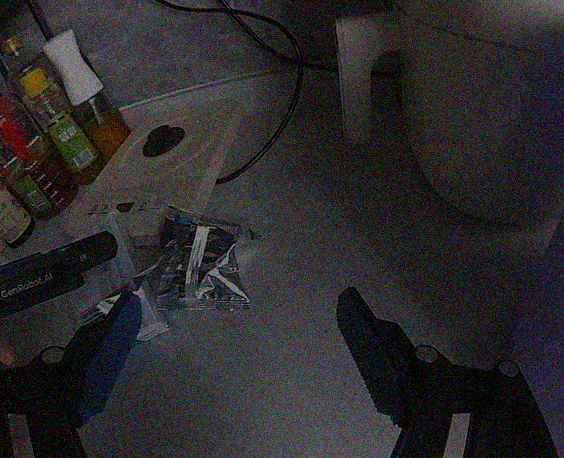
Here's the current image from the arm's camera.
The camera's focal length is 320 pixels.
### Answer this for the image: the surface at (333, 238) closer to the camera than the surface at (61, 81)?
Yes.

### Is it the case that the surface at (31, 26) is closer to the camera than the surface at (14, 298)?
No.

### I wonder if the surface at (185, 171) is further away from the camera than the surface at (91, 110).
No.

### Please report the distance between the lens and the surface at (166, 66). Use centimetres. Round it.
37 cm.

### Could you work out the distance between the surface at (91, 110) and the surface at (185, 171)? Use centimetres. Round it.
20 cm.

